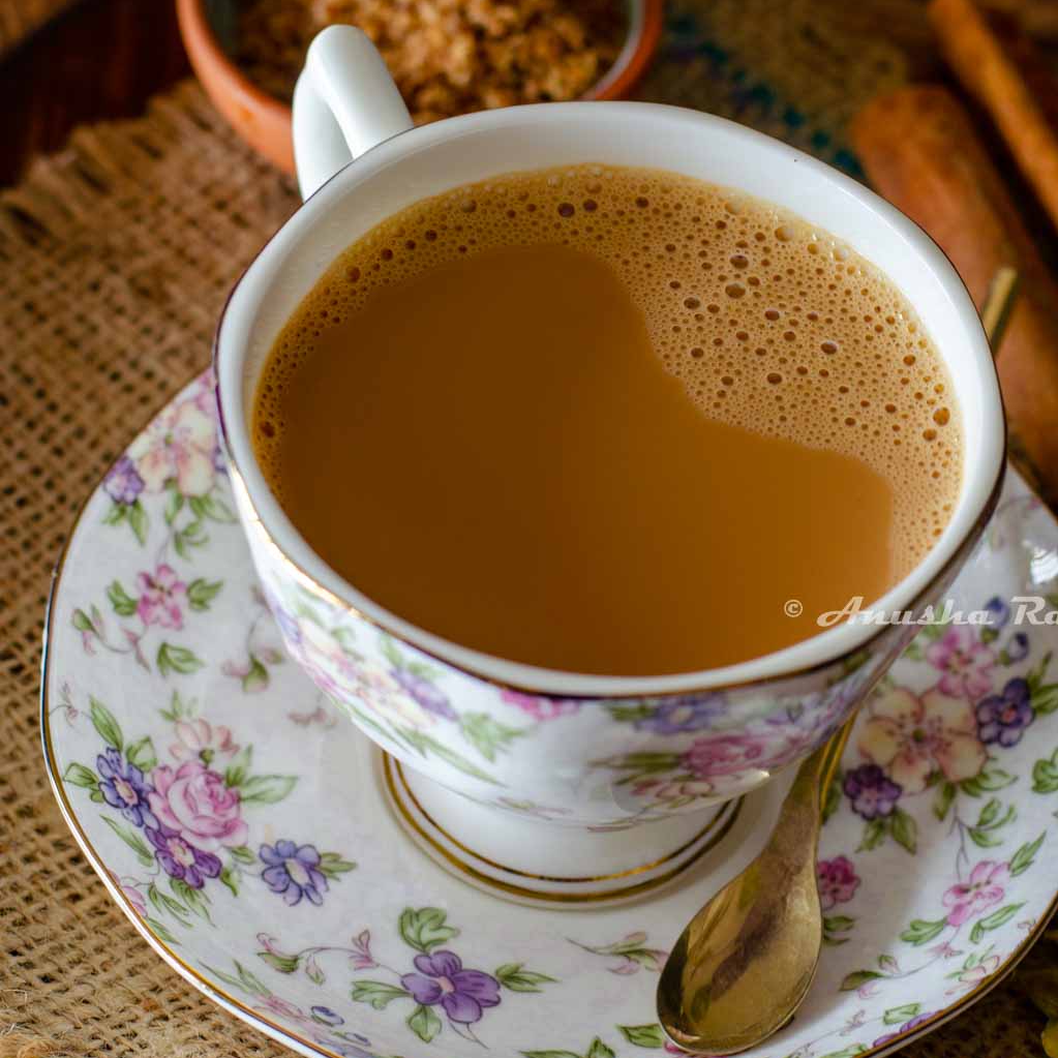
Depth-wise, which is further back, the cinnamon stick at [1032, 345] or the gold spoon? Answer: The cinnamon stick is deeper.
The teacup at [522, 720] — how wide is it in reality? Answer: I'd estimate 0.096 m.
How far does the camera sit from the teacup at [522, 720]? Answer: Around 0.296 m.
What's the range from the camera to the floral patterned saucer at [483, 966]? Answer: The depth is 0.340 m.
